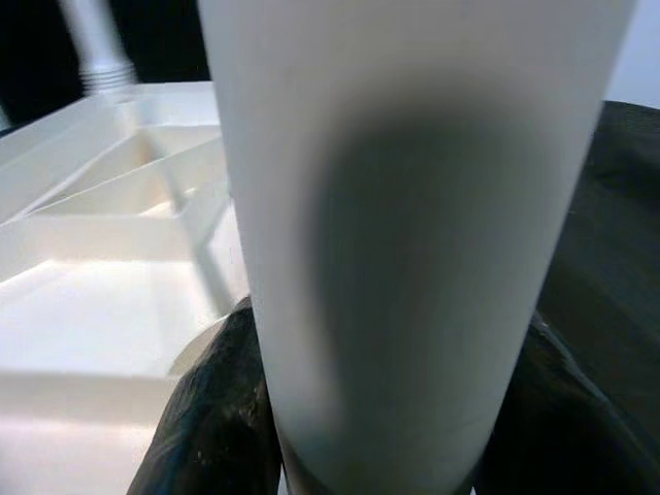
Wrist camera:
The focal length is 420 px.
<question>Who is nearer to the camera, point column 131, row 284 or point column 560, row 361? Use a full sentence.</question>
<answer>In the depth comparison of point column 131, row 284 and point column 560, row 361, the closer one is point column 560, row 361.</answer>
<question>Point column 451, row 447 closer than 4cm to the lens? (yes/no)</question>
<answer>No.</answer>
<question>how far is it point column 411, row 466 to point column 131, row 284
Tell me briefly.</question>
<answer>Straight-line distance, point column 411, row 466 to point column 131, row 284: 22.0cm.</answer>
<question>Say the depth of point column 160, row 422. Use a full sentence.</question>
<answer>The distance from the camera to point column 160, row 422 is 5.8cm.</answer>
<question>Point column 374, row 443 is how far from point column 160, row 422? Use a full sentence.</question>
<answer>Going straight from point column 160, row 422 to point column 374, row 443 covers 3.0cm.</answer>
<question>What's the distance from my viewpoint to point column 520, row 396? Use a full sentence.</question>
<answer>The depth of point column 520, row 396 is 5.8cm.</answer>
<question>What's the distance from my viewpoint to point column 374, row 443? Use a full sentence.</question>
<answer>From the viewpoint of this photo, point column 374, row 443 is 5.4cm away.</answer>
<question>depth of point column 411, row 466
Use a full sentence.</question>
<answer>Point column 411, row 466 appears at a camera distance of 5.6cm.</answer>
